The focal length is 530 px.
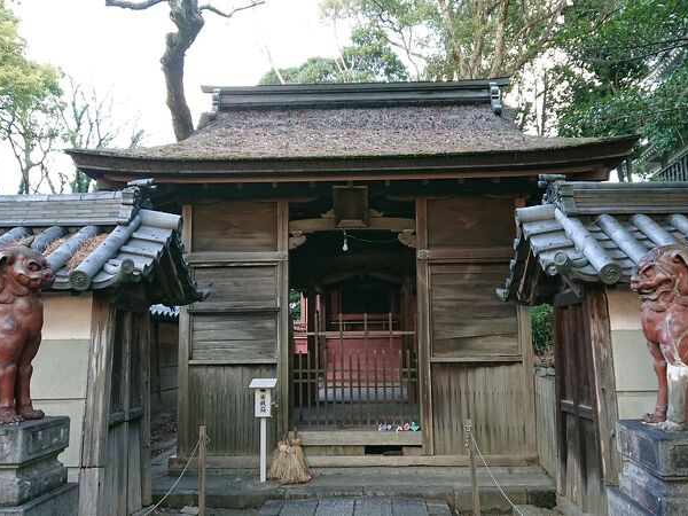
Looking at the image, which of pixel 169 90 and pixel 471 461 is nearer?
pixel 471 461

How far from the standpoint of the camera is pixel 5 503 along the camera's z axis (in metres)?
3.45

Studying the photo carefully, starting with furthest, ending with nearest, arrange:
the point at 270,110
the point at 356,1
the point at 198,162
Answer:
the point at 356,1
the point at 270,110
the point at 198,162

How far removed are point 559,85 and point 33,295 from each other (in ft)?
66.5

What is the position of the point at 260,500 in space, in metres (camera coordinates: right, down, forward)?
(-1.07, 3.12, 6.82)

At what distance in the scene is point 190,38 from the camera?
1436cm

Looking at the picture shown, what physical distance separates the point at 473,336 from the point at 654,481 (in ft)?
15.3

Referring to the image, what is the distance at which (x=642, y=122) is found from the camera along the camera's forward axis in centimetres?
799

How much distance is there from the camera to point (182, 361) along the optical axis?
7.85 metres

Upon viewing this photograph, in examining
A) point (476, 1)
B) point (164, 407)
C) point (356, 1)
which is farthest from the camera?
point (356, 1)

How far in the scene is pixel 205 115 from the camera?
1037 centimetres

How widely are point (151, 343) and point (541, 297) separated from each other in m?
9.92

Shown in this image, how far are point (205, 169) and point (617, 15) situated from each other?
6716mm

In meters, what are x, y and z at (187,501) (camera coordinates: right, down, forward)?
(-2.02, 3.15, 6.87)

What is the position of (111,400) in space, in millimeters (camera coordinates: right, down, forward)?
(-2383, 1466, 5456)

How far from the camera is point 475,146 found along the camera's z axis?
7.96 meters

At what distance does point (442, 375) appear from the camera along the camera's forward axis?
7875 mm

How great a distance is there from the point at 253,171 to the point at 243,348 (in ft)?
8.64

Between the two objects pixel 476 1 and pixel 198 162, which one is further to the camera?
pixel 476 1

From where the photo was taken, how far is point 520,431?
25.3 feet

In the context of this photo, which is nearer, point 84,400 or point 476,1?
point 84,400

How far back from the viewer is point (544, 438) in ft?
24.0

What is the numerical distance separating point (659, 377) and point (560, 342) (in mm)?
2461
